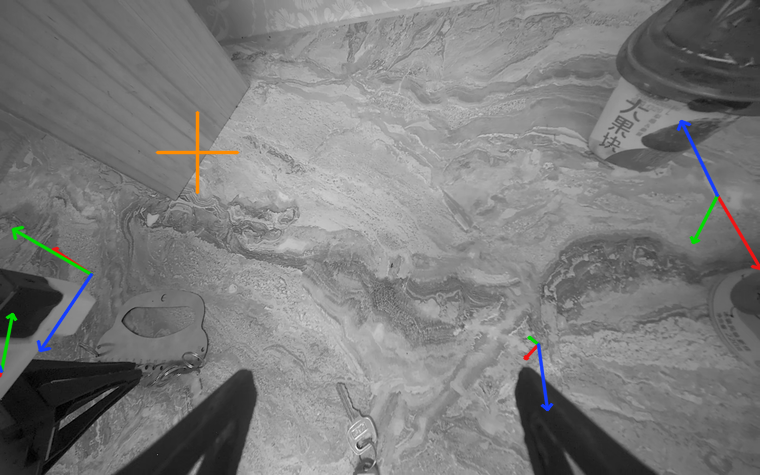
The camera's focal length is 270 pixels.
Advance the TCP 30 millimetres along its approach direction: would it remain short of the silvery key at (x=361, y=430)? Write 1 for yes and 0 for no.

1

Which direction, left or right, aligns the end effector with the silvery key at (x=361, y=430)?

Going by the photo, left.

